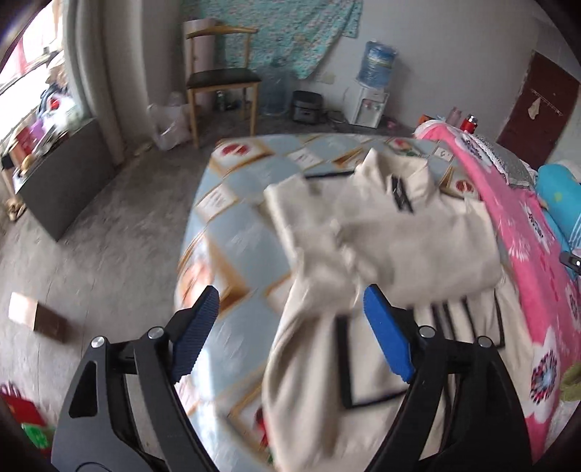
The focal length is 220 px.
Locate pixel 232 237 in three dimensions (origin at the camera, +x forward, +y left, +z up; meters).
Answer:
(0.322, 0.086, -0.006)

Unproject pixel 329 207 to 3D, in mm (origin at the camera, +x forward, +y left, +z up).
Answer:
(355, -61, 41)

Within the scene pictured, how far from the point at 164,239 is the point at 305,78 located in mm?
1611

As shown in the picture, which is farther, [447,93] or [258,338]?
[447,93]

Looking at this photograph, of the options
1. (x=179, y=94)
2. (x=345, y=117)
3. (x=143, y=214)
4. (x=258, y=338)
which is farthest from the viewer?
(x=345, y=117)

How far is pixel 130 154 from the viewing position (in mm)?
1126

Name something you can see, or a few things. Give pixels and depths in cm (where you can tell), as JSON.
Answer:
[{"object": "clear chair", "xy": [221, 80]}, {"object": "cream garment", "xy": [381, 232], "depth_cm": 32.4}, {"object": "bed", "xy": [236, 232], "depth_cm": 32.8}, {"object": "water dispenser", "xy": [370, 105]}]

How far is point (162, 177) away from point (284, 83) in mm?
1102

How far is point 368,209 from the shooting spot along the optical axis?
0.37 m

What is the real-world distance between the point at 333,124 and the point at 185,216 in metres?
1.29

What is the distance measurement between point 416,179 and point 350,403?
1.508 ft

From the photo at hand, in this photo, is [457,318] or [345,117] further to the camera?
[345,117]

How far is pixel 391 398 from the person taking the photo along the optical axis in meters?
0.19

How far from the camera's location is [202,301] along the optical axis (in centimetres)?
9.6

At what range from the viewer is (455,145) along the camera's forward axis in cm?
57.4

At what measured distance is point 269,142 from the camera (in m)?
0.48

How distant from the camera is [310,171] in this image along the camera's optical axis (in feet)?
1.39

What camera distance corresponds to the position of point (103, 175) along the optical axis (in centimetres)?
91.8
